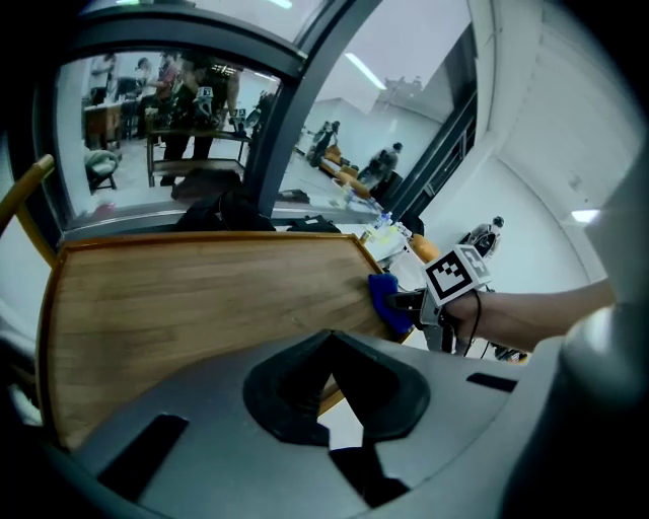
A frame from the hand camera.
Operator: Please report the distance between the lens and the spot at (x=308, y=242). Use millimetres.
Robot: around 339 mm
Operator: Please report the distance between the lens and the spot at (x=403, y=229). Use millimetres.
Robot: around 1862 mm
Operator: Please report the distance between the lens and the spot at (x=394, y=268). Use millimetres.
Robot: around 1667 mm
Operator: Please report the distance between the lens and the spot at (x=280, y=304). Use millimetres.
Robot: around 221 mm
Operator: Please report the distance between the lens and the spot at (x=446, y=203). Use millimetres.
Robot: around 2047 mm
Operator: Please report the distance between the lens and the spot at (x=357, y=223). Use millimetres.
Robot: around 1325 mm
